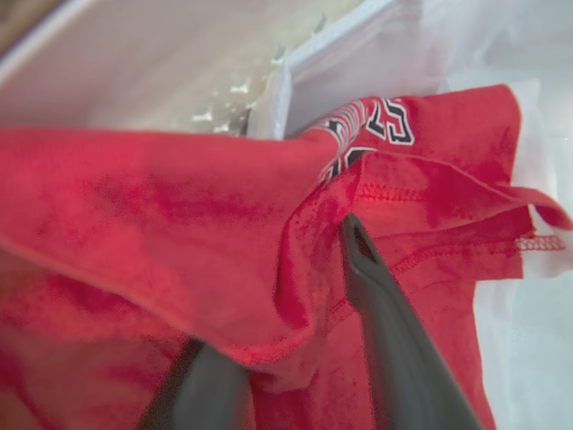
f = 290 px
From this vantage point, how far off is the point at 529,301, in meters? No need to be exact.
0.14 m.

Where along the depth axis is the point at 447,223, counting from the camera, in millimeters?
123 mm.

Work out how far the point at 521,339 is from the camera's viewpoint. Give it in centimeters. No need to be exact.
14 cm.

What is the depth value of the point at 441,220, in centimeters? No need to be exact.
12 cm.

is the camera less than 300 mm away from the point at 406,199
Yes.

